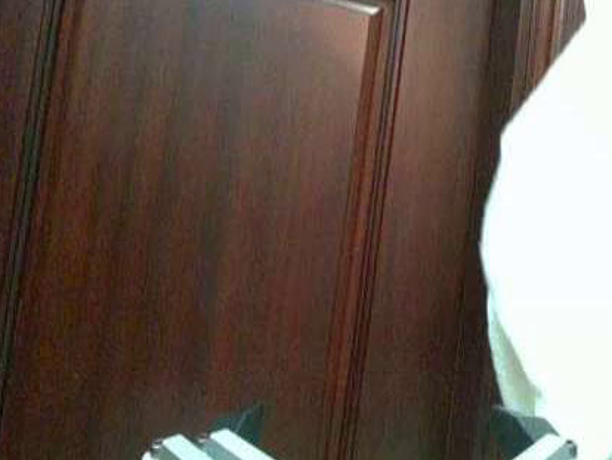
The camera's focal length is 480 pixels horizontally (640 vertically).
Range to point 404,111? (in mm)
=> Depth: 609 millimeters.
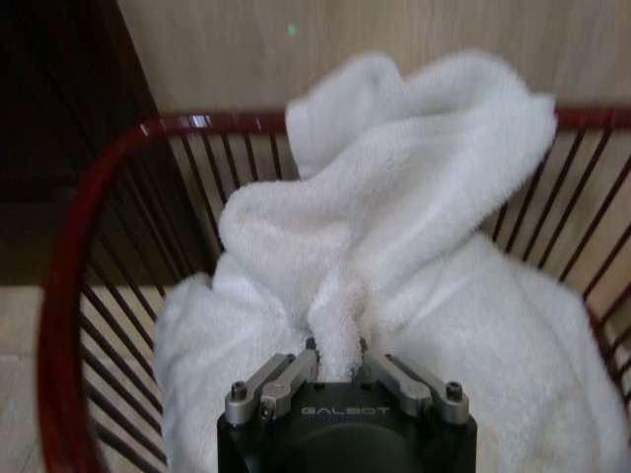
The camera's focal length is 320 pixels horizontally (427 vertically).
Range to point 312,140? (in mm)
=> Depth: 219 millimeters.
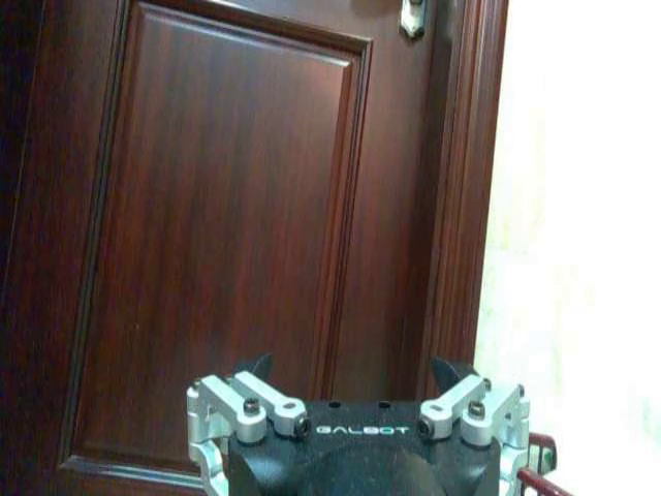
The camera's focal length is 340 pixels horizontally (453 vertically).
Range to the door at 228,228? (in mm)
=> Depth: 578 millimeters.
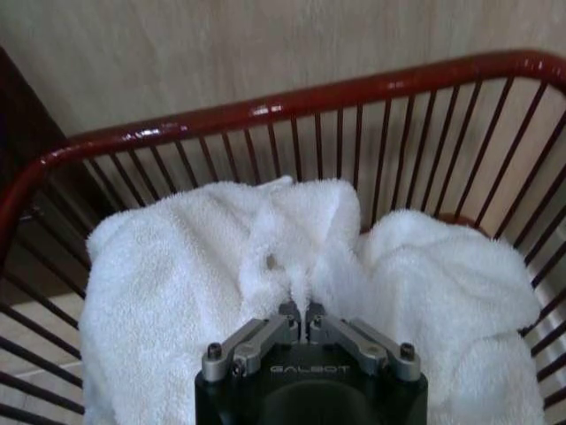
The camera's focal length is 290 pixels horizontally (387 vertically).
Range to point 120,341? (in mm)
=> Depth: 180 millimeters.
